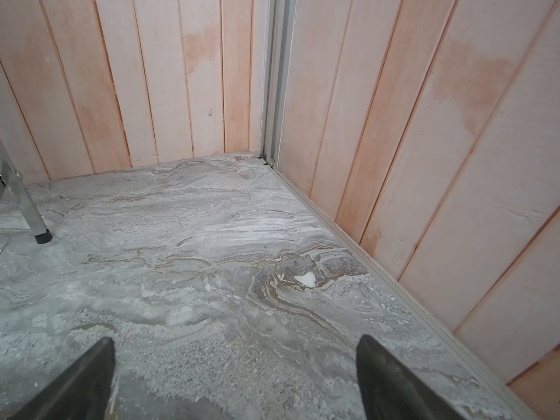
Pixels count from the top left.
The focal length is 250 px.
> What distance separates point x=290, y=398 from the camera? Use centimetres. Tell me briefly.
Point x=290, y=398 appears at a camera distance of 18.1 cm.
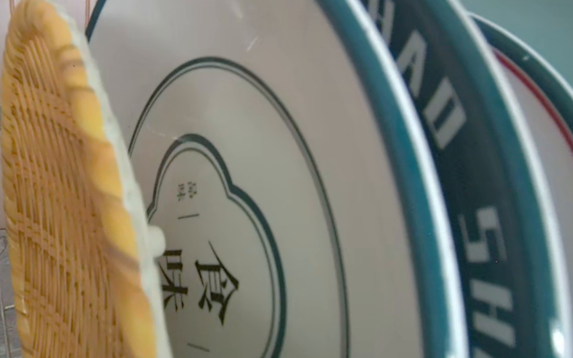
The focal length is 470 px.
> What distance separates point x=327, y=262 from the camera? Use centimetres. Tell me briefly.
Point x=327, y=262 appears at a camera distance of 9.8 cm.
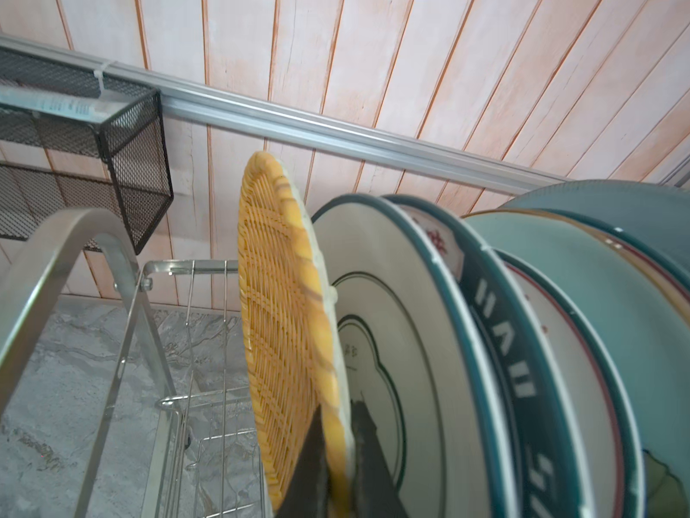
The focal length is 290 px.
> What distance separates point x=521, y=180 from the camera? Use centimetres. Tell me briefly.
Point x=521, y=180 appears at a camera distance of 42.8 cm.
